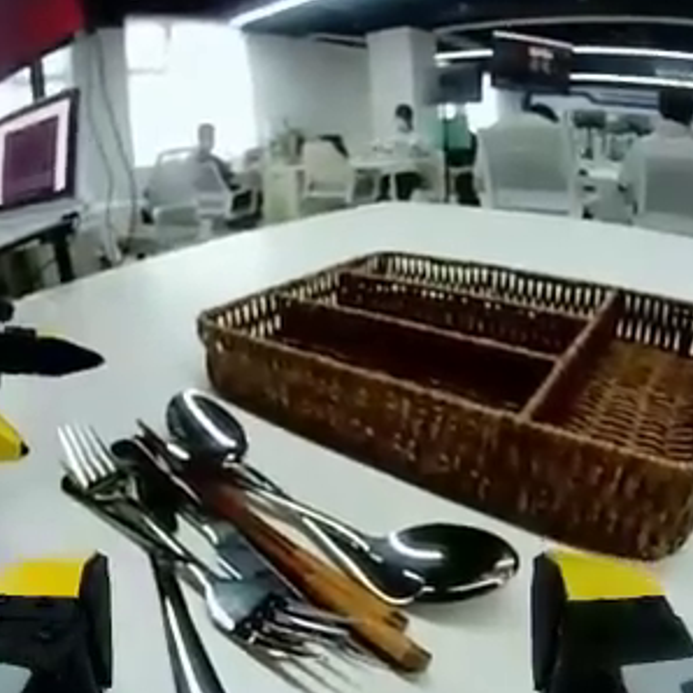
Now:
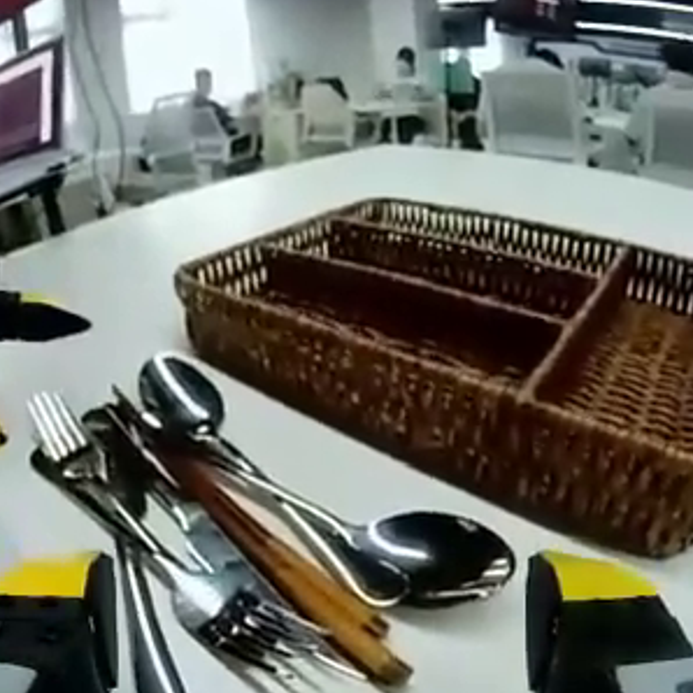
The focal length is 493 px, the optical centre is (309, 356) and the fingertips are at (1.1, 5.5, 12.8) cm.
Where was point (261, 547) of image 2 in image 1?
[288, 557]
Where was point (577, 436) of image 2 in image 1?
[570, 451]
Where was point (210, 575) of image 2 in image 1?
[241, 582]
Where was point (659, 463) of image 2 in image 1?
[643, 471]
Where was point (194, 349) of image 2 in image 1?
[214, 389]
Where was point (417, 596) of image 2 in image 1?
[435, 591]
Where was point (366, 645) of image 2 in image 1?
[388, 635]
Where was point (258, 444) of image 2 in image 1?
[280, 470]
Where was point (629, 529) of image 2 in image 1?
[620, 534]
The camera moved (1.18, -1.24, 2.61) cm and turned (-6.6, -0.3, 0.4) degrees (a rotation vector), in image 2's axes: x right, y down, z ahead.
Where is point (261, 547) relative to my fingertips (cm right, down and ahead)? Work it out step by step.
In image 1: (288, 557)
Lens distortion: small
With the camera's turn undone = (288, 557) rotated by (6.6, 0.3, -0.4) degrees = (293, 494)
Shift in y = 494 - 547 = -53 px
Pixels from centre = 494 - 356 = 138 px
Depth = (focal length × move down - pixels from centre × move ahead) / shift = (493 × (-1.24) - 138 × 2.61) / (-53) = (-611.32 - 360.18) / (-53) = -971.5 / (-53) = 18.3 cm
Right of the camera ≈ -1.9 cm
Down from the camera ≈ 7.6 cm
From the fingertips = (right, down, depth) - fingertips = (-1.9, 7.6, 18.3) - (1.1, 5.5, 12.8) = (-3.0, 2.1, 5.5) cm
If I closed now, would that point be between the fingertips? no
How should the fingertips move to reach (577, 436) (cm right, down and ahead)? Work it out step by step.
In image 1: (570, 451)
Lens distortion: large, but it has little effect on this depth
With the camera's turn undone = (570, 451) rotated by (6.6, 0.3, -0.4) degrees = (570, 392)
Shift in y = 392 - 436 = -44 px
Pixels from centre = 392 - 356 = 36 px
Depth = (focal length × move down - pixels from centre × move ahead) / shift = (493 × (-1.24) - 36 × 2.61) / (-44) = (-611.32 - 93.96) / (-44) = -705.28 / (-44) = 16.0 cm
Right of the camera ≈ 9.8 cm
Down from the camera ≈ 2.9 cm
From the fingertips = (right, down, depth) - fingertips = (9.8, 2.9, 16.0) - (1.1, 5.5, 12.8) = (8.7, -2.6, 3.2) cm
If I closed now, would that point be between the fingertips? no
